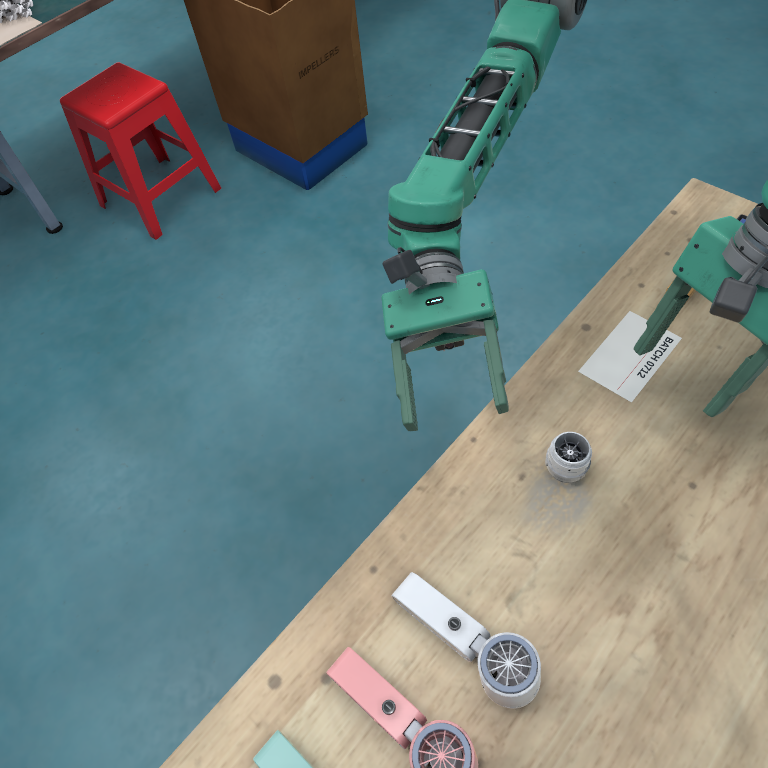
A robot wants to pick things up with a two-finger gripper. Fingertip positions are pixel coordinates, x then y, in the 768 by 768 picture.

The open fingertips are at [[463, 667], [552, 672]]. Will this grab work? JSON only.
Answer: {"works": true}

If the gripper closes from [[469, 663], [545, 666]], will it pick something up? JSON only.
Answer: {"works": true}

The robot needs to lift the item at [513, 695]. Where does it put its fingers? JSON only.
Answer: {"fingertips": [[468, 653], [548, 689]]}

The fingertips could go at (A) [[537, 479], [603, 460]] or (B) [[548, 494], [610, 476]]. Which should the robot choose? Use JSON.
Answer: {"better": "A", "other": "slips"}

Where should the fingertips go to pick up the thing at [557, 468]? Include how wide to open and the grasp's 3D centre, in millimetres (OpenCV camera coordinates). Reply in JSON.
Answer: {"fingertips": [[537, 453], [598, 472]], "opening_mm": 70, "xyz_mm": [210, 90, 766]}

